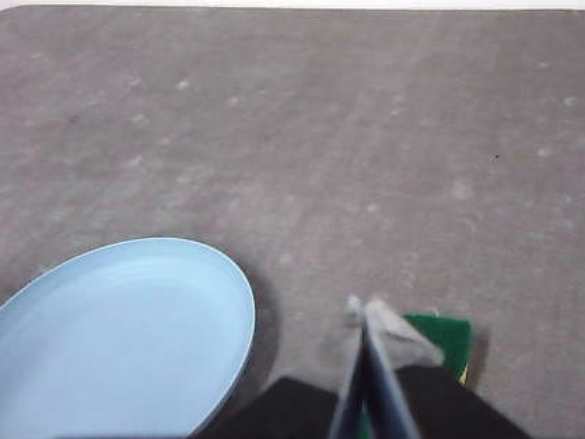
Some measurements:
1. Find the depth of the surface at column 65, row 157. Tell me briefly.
Its depth is about 26.2 in.
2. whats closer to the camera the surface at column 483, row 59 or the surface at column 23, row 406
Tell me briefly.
Should be the surface at column 23, row 406.
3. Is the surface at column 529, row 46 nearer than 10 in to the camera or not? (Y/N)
N
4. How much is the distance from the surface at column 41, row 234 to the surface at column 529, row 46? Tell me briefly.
Looks like 20.5 in.
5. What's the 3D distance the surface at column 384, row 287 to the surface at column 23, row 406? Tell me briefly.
Estimated: 9.9 in.
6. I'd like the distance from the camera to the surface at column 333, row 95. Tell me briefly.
Maybe 26.0 in.
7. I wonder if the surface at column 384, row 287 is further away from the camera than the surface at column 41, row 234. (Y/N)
N
